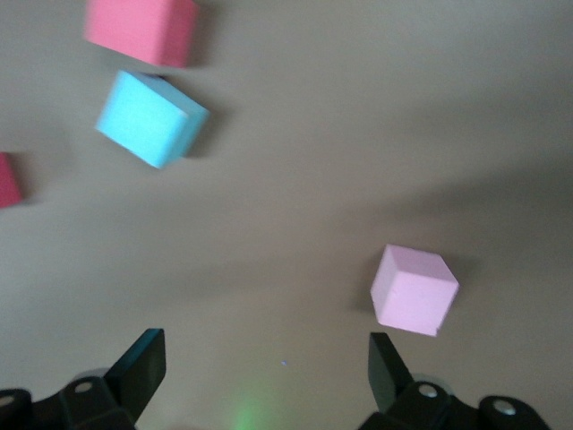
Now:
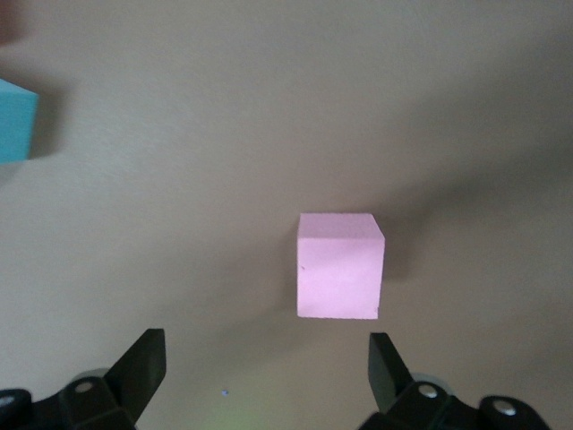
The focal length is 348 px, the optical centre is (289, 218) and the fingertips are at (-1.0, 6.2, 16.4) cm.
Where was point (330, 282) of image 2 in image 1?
[409, 304]
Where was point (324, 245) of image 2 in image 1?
[414, 279]
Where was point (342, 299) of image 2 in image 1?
[414, 317]
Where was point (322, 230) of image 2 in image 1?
[411, 266]
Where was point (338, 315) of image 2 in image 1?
[408, 328]
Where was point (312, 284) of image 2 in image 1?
[396, 303]
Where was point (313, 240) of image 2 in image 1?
[406, 274]
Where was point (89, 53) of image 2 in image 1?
[260, 88]
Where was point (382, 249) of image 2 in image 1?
[453, 290]
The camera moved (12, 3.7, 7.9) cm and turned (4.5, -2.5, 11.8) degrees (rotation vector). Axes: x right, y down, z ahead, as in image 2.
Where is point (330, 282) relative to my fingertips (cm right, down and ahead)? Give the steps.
Same point in image 1: (409, 304)
Lens distortion: small
Corrected for the turn = (409, 304) rotated by (-4.5, 2.5, -11.8) degrees = (447, 306)
Parallax in x = 447 - 330 = 117 px
Pixels from centre = 447 - 289 = 158 px
Depth = (focal length * move right - pixels from centre * move ahead) / parallax = (348 * 12 - 158 * 7.9) / 117 = (4176 - 1248.2) / 117 = 2927.8 / 117 = 25.0 cm
Right of the camera = (x - centre x) * depth / focal length = (330 - 289) * 25.0 / 348 = 2.9 cm
Down from the camera = (y - centre y) * depth / focal length = (282 - 218) * 25.0 / 348 = 4.6 cm
From the fingertips = (right, down, depth) - fingertips = (2.9, 4.6, 25.0) - (-1.0, 6.2, 16.4) = (3.9, -1.6, 8.6) cm
Would closing now pinch that exact spot? no
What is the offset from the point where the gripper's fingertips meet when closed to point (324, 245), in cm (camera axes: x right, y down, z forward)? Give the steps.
Same point in image 1: (414, 279)
Lens distortion: small
Corrected for the turn = (414, 279) rotated by (-4.5, 2.5, -11.8) degrees = (446, 279)
Parallax in x = 446 - 324 = 122 px
Pixels from centre = 446 - 289 = 157 px
Depth = (focal length * move right - pixels from centre * move ahead) / parallax = (348 * 12 - 157 * 7.9) / 122 = (4176 - 1240.3) / 122 = 2935.7 / 122 = 24.1 cm
Right of the camera = (x - centre x) * depth / focal length = (324 - 289) * 24.1 / 348 = 2.4 cm
Down from the camera = (y - centre y) * depth / focal length = (245 - 218) * 24.1 / 348 = 1.9 cm
From the fingertips = (right, down, depth) - fingertips = (2.4, 1.9, 24.1) - (-1.0, 6.2, 16.4) = (3.4, -4.3, 7.7) cm
Would closing now pinch that exact spot? no
